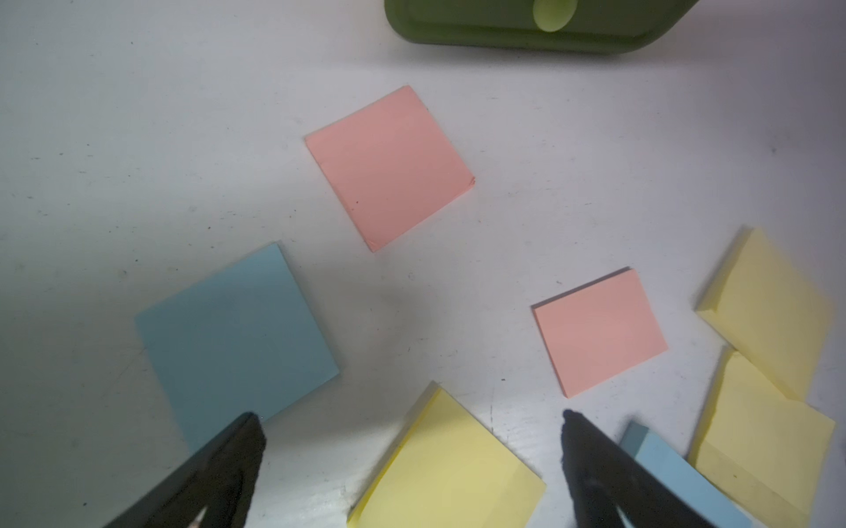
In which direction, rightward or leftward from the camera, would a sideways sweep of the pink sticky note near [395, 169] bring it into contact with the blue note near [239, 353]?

leftward

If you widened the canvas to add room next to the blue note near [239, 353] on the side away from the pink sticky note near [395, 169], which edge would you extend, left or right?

left

